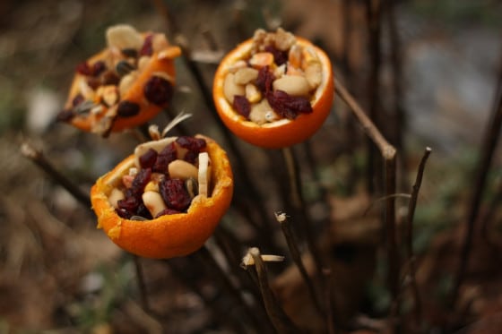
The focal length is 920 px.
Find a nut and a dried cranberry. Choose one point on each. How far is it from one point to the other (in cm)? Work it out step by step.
Nut: pixel (203, 174), depth ≈ 41.1 cm
Dried cranberry: pixel (288, 104), depth ≈ 42.9 cm
Difference in the image plane ≈ 5.0 cm
Depth difference = 42.9 - 41.1 = 1.8 cm
Distance = √(difference in the image plane² + depth difference²) = √(5.0² + 1.8²) = 5.3 cm
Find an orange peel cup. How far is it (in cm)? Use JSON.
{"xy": [166, 226], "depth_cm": 40.0}
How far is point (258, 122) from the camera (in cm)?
43.5
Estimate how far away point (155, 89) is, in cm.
46.8
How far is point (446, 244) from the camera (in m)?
0.622
